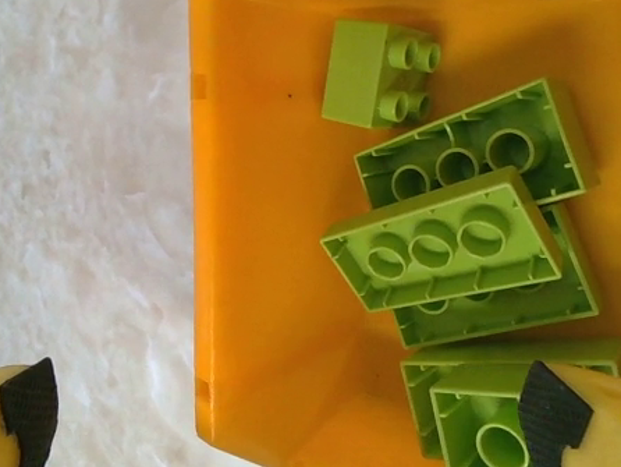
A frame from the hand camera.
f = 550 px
Prompt: In which direction, leftward or rightward from the camera, would a sideways sweep of the lime green lego at pixel x=383, y=64 bring it into contact with the lime green brick at pixel x=525, y=130?
Response: rightward

Prompt: To put a marker next to the lime green lego at pixel x=383, y=64 on the side farthest from the lime green brick at pixel x=525, y=130, should it go on the right or left of the lime green lego at pixel x=383, y=64 in the photo?
Response: left

